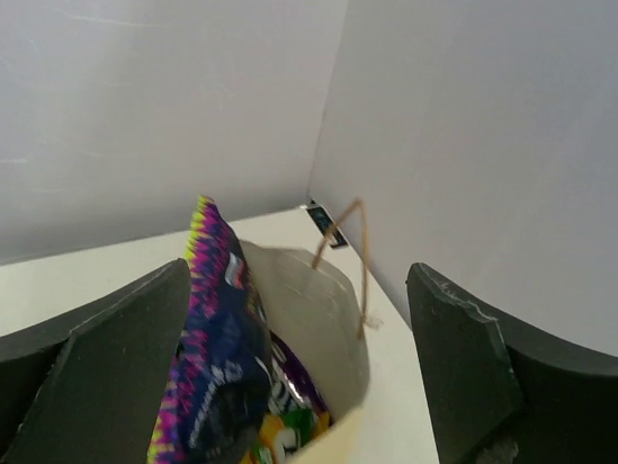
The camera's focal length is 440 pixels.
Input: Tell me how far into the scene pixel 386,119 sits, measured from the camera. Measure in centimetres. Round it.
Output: 63cm
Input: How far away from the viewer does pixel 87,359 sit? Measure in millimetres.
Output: 86mm
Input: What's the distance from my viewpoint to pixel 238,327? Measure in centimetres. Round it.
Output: 31cm
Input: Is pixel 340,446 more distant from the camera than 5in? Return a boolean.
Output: true
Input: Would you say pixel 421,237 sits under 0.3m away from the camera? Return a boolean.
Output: false
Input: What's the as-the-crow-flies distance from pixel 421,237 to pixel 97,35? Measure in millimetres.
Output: 488mm
